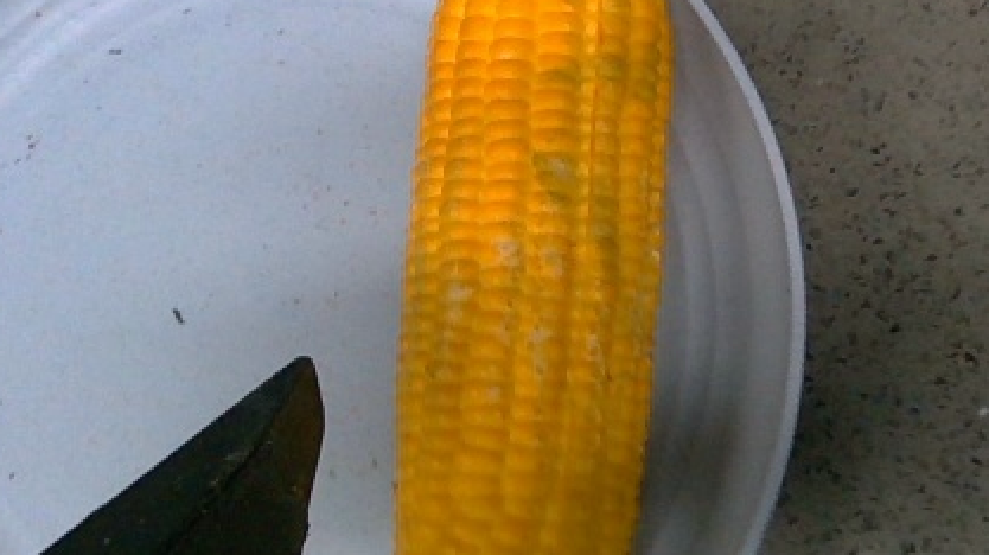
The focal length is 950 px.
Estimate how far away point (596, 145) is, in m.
0.175
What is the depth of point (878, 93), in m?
0.230
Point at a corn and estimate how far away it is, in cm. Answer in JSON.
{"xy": [532, 264], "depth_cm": 16.7}
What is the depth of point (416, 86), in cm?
22.4
